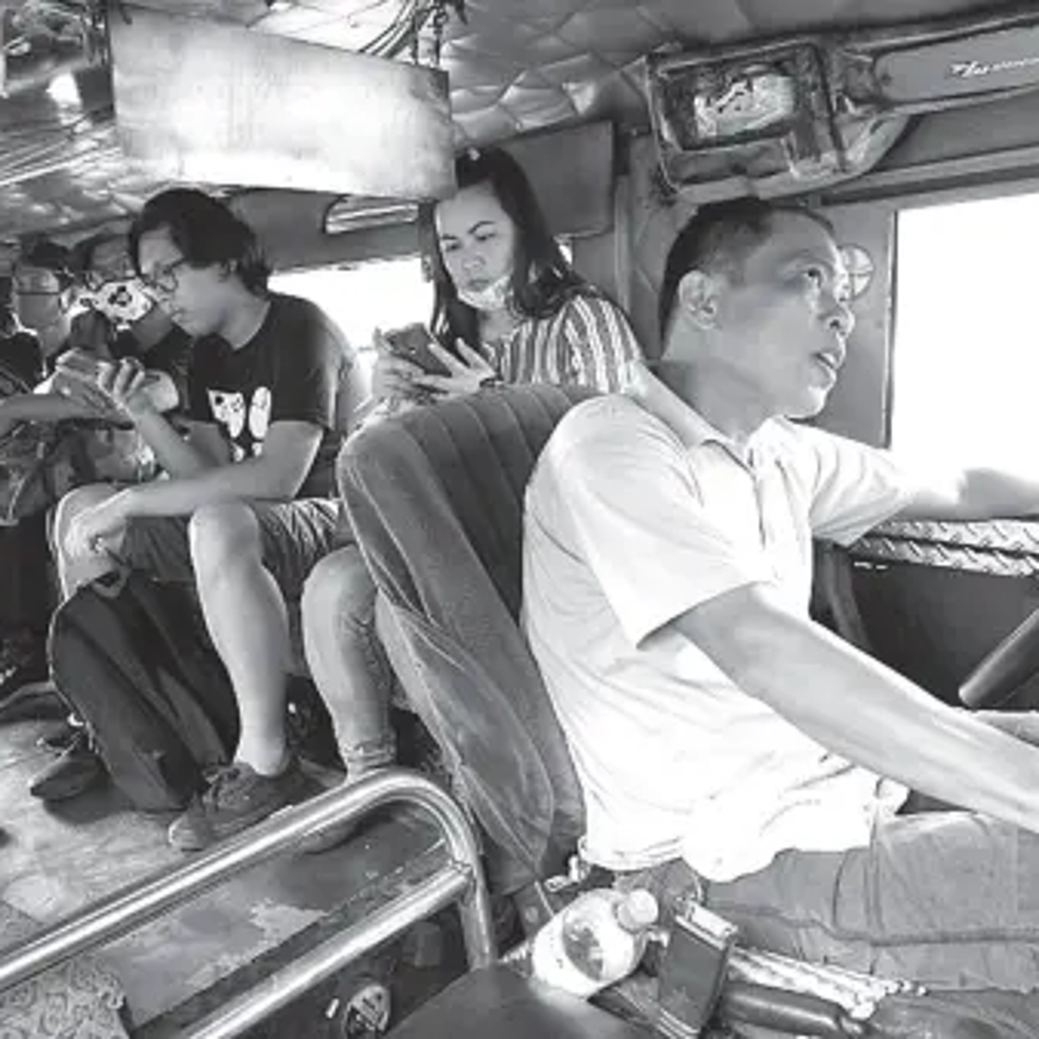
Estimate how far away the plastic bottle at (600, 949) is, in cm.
131.3
